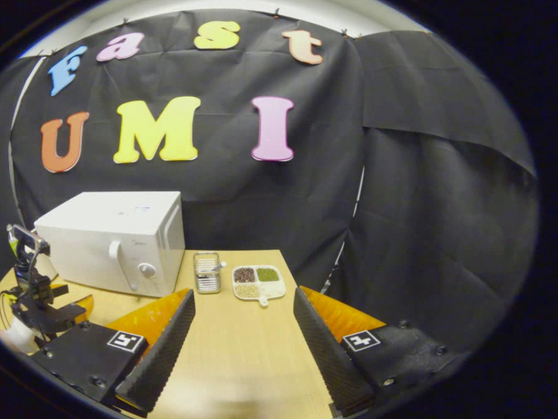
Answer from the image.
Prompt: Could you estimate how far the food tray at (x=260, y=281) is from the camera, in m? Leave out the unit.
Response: 0.577

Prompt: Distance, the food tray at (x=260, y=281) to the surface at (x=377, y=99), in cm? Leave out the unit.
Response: 98.1

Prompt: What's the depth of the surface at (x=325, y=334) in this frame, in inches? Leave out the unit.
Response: 3.2

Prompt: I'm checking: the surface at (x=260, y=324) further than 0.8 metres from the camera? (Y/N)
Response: N

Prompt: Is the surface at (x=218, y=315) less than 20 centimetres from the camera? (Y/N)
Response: N

